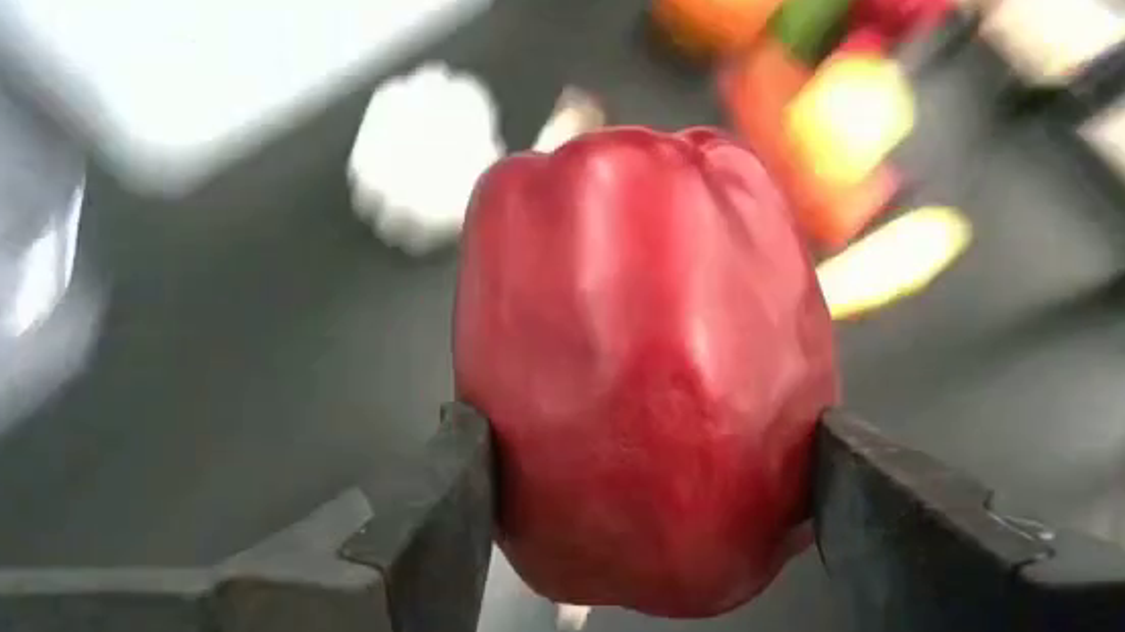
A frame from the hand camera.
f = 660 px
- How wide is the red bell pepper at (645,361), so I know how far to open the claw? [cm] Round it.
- about 6 cm
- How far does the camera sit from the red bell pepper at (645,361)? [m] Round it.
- about 0.09 m
